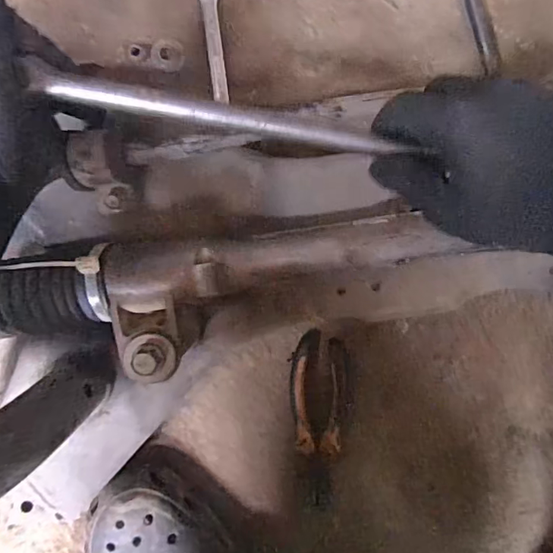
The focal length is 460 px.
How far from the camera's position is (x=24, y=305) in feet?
1.221

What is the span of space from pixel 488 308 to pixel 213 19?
39.4 centimetres

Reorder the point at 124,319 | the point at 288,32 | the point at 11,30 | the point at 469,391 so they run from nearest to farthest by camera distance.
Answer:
1. the point at 11,30
2. the point at 124,319
3. the point at 288,32
4. the point at 469,391

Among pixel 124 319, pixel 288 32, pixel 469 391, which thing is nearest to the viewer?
pixel 124 319

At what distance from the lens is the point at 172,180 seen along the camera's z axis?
0.394 meters

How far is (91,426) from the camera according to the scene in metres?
0.430

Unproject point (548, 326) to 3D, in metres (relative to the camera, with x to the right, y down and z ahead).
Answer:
(0.286, 0.053, 0.452)

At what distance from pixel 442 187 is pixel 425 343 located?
272 millimetres

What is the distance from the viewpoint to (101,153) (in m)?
0.353

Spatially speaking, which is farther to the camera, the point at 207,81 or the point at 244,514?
the point at 244,514

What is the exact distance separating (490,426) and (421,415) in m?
0.073

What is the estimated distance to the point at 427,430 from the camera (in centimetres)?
48.7

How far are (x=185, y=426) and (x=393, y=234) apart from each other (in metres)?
0.295

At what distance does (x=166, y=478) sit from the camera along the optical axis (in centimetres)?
49.4

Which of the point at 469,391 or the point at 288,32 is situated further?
the point at 469,391

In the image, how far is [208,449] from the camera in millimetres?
505

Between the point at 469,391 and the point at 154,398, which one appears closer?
the point at 154,398

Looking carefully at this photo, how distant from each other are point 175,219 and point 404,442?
1.053ft

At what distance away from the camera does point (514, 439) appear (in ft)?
1.558

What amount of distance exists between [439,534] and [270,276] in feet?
1.146

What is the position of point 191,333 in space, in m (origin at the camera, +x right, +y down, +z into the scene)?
(-0.065, 0.044, 0.416)

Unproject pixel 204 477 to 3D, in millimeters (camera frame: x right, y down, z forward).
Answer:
(-62, 191, 504)

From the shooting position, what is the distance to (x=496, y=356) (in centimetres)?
46.8
